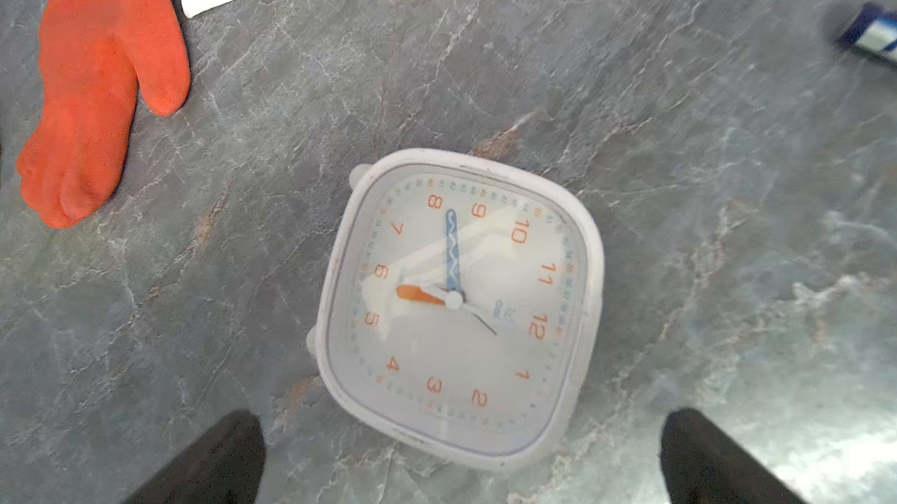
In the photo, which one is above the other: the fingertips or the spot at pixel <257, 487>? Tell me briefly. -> In the photo, the fingertips are above the spot at pixel <257, 487>.
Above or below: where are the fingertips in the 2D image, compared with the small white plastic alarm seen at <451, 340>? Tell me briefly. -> In the 2D image, the fingertips are below the small white plastic alarm seen at <451, 340>.
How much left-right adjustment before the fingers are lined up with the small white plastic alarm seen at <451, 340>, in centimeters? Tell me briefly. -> 0.1 cm left, roughly.
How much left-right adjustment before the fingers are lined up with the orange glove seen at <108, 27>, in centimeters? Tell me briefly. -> 21.1 cm left, roughly.
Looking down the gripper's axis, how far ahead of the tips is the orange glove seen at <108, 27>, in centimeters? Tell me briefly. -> 21.0 cm.
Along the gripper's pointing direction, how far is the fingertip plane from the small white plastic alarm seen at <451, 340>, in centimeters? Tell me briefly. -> Close to 4.2 cm.
